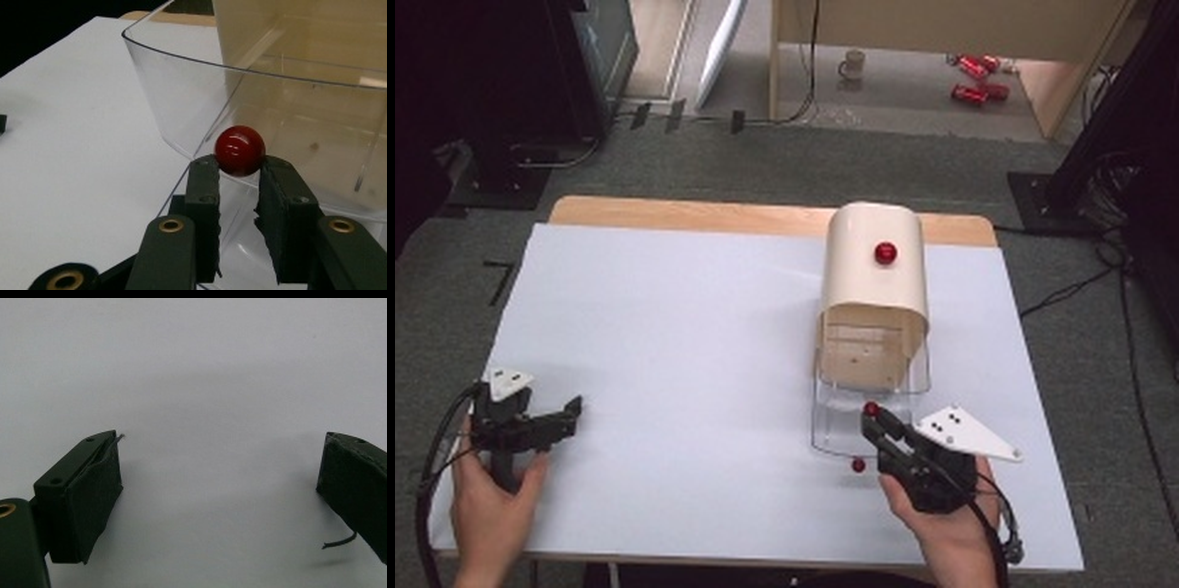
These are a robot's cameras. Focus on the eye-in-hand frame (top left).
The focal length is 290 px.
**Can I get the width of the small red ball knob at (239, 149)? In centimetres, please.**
About 1.8 cm across.

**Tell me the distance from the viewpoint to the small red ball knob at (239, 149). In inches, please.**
About 4.0 in.

